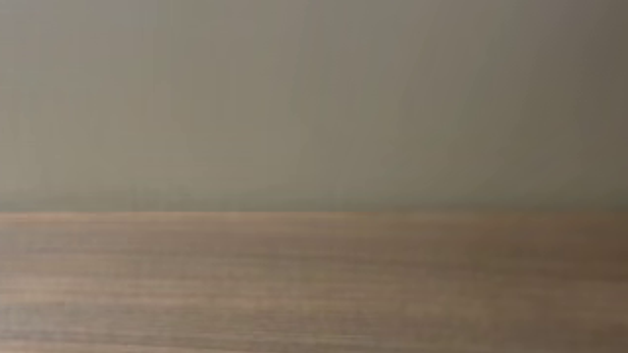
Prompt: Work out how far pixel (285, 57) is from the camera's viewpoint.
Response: Looking through the camera, pixel (285, 57) is about 58.8 centimeters away.

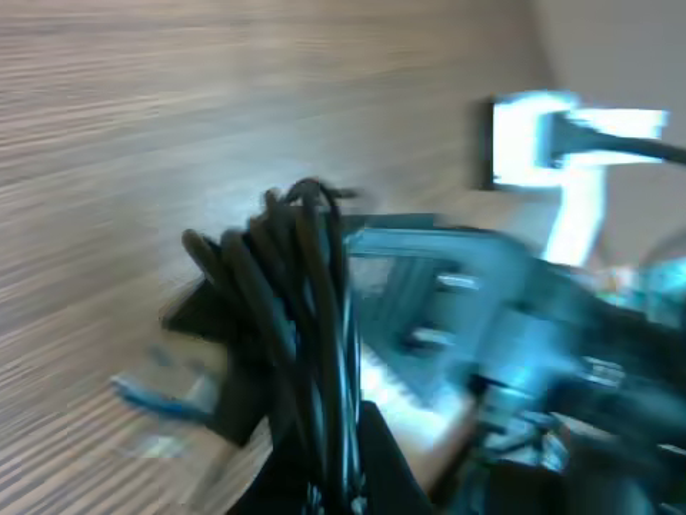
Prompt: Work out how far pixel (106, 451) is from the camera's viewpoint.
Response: Looking through the camera, pixel (106, 451) is about 23.3 centimeters away.

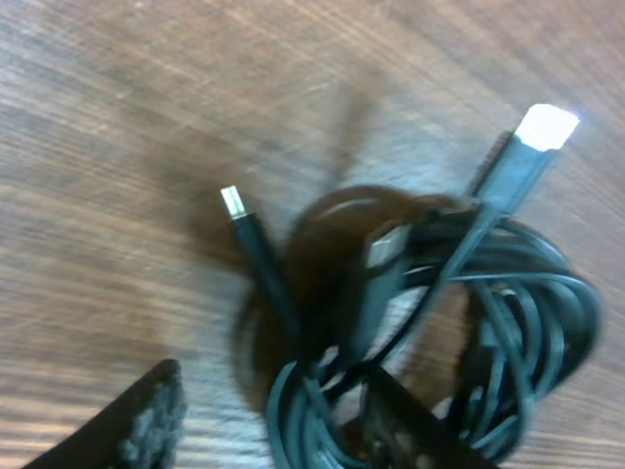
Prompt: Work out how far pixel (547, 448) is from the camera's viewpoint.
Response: Looking through the camera, pixel (547, 448) is about 19.7 centimeters away.

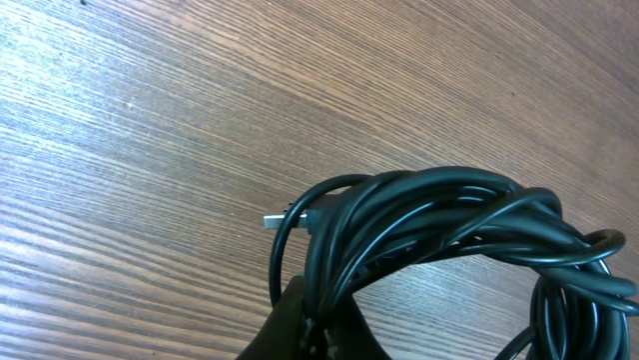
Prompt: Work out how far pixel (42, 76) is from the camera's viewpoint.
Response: Looking through the camera, pixel (42, 76) is about 17.7 centimeters away.

